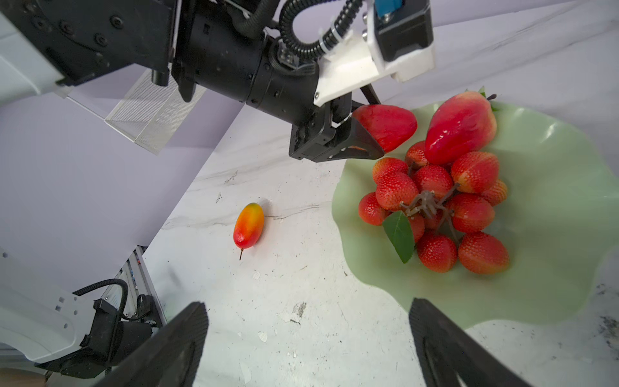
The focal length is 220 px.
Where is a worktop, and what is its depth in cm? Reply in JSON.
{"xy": [301, 268], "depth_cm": 32.5}
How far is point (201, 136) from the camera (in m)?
0.684
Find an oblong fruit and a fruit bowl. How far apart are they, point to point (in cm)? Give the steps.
Oblong fruit: pixel (248, 225), depth ≈ 37.2 cm
Fruit bowl: pixel (552, 187), depth ≈ 18.8 cm
Difference in the image plane ≈ 31.8 cm
Depth difference = 37.2 - 18.8 = 18.4 cm
Distance = √(difference in the image plane² + depth difference²) = √(31.8² + 18.4²) = 36.7 cm
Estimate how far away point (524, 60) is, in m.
0.293
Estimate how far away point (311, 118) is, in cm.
19.9
